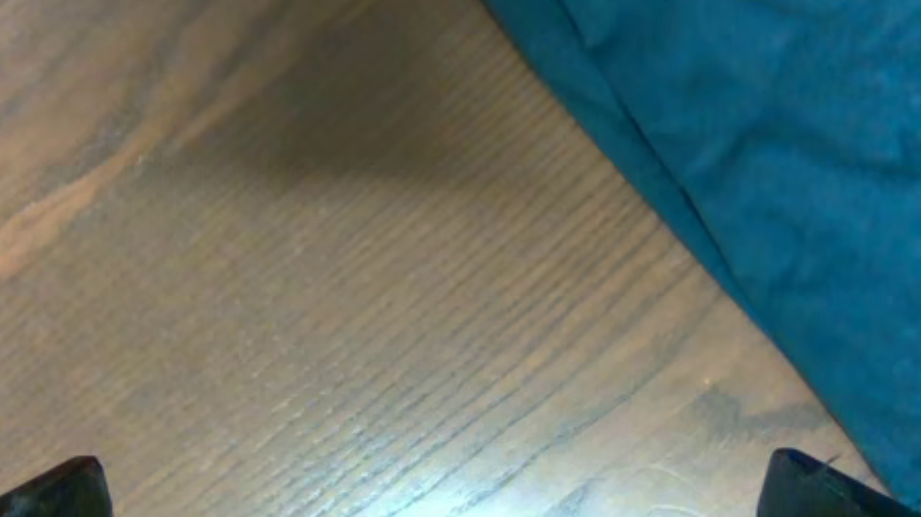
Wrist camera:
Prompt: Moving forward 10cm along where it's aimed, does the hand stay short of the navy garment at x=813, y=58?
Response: Yes.

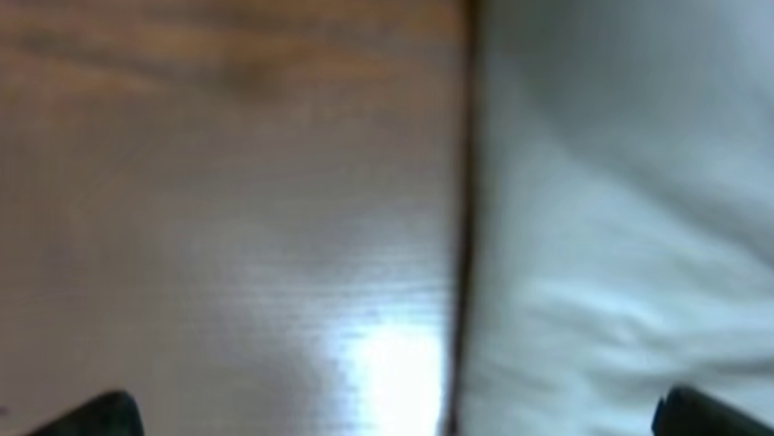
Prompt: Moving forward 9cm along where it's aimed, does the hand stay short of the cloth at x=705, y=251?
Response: Yes.

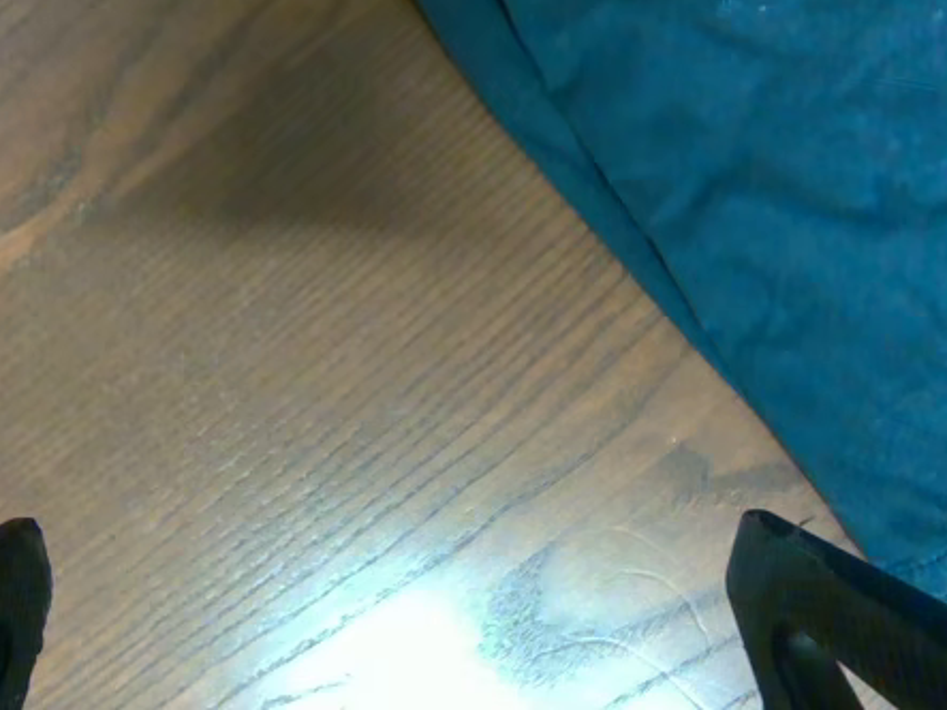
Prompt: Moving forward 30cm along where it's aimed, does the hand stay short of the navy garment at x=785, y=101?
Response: No.

